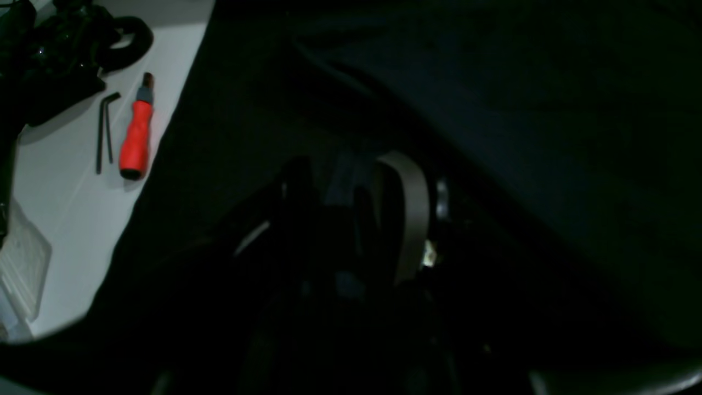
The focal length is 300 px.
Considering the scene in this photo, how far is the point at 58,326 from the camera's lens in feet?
0.685

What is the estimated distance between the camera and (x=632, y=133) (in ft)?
0.612

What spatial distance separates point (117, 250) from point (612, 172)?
34.6cm

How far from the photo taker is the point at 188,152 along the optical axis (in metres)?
0.250

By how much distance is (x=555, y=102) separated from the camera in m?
0.204

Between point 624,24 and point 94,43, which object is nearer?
point 624,24

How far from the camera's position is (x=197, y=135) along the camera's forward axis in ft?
0.844

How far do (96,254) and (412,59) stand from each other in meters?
0.294

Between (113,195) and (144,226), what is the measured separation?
5.4cm

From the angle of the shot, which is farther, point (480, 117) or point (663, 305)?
point (480, 117)

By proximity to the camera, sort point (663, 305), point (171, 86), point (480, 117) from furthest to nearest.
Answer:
1. point (171, 86)
2. point (480, 117)
3. point (663, 305)

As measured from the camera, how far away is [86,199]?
10.04 inches

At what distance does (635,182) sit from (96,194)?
0.399 meters

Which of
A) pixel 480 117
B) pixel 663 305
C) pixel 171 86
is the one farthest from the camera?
pixel 171 86

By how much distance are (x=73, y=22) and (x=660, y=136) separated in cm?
51.8

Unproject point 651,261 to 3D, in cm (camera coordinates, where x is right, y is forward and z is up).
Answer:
(15.6, 15.6, -3.3)

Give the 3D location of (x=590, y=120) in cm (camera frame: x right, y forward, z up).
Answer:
(15.4, 19.5, 5.3)

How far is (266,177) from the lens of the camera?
0.733 feet

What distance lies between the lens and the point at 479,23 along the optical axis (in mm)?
247

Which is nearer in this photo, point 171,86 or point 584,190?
point 584,190

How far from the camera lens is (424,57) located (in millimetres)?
243

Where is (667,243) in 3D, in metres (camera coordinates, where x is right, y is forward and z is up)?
(0.167, 0.158, -0.023)
